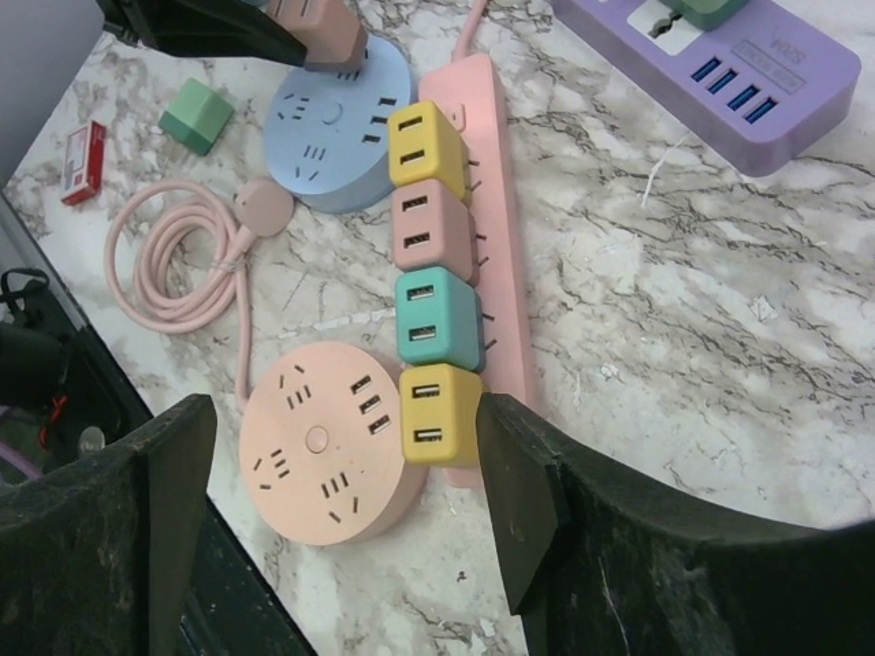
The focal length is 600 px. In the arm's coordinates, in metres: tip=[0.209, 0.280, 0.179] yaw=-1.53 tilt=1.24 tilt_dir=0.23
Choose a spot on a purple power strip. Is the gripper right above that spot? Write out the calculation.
Purple power strip: pixel (755, 81)
Where the gripper would land: (526, 459)
Gap right in the picture: about 0.121 m
Gap up in the picture: about 0.146 m
Picture right, in the arm's axes = (cos(yaw), sin(yaw)) = (cos(-1.53), sin(-1.53)) = (0.041, -0.999)
Picture up, in the arm's axes = (-sin(yaw), cos(yaw)) = (0.999, 0.041)
Move = gap right * picture right + gap up * picture up = 0.121 * (0.041, -0.999) + 0.146 * (0.999, 0.041) = (0.151, -0.115) m
Target = tip + move = (0.209, 0.280) + (0.151, -0.115) = (0.360, 0.165) m
Length of the move = sqrt(0.151^2 + (-0.115)^2) = 0.190 m
Lined up (within 0.02 m)? 0.190 >= 0.02, so no
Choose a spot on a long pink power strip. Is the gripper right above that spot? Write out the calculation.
Long pink power strip: pixel (461, 85)
Where the gripper would land: (526, 459)
Gap right in the picture: about -0.008 m
Gap up in the picture: about 0.197 m
Picture right, in the arm's axes = (cos(yaw), sin(yaw)) = (cos(-1.53), sin(-1.53)) = (0.041, -0.999)
Picture up, in the arm's axes = (-sin(yaw), cos(yaw)) = (0.999, 0.041)
Move = gap right * picture right + gap up * picture up = -0.008 * (0.041, -0.999) + 0.197 * (0.999, 0.041) = (0.196, 0.016) m
Target = tip + move = (0.209, 0.280) + (0.196, 0.016) = (0.405, 0.296) m
Length of the move = sqrt(0.196^2 + 0.016^2) = 0.197 m
Lined up (within 0.02 m)? 0.197 >= 0.02, so no
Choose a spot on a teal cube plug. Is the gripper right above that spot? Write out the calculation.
Teal cube plug: pixel (198, 112)
Where the gripper would land: (526, 459)
Gap right in the picture: about -0.210 m
Gap up in the picture: about 0.260 m
Picture right, in the arm's axes = (cos(yaw), sin(yaw)) = (cos(-1.53), sin(-1.53)) = (0.041, -0.999)
Picture up, in the arm's axes = (-sin(yaw), cos(yaw)) = (0.999, 0.041)
Move = gap right * picture right + gap up * picture up = -0.210 * (0.041, -0.999) + 0.260 * (0.999, 0.041) = (0.251, 0.220) m
Target = tip + move = (0.209, 0.280) + (0.251, 0.220) = (0.460, 0.500) m
Length of the move = sqrt(0.251^2 + 0.220^2) = 0.334 m
Lined up (within 0.02 m)? 0.334 >= 0.02, so no
